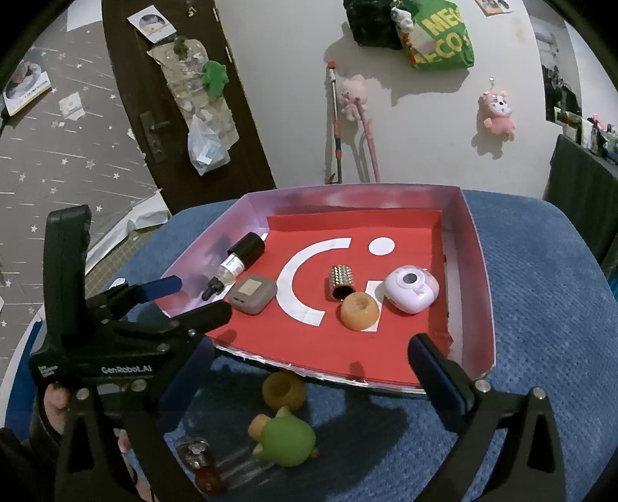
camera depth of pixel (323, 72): 946 millimeters.
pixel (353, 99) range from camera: 924 millimeters.
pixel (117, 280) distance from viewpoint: 404 millimeters.
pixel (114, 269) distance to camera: 672 millimeters.
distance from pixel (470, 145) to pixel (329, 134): 805 millimeters.
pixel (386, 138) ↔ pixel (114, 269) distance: 1426 millimeters.
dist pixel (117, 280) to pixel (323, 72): 1309 millimeters.
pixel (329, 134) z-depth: 1224 millimeters.
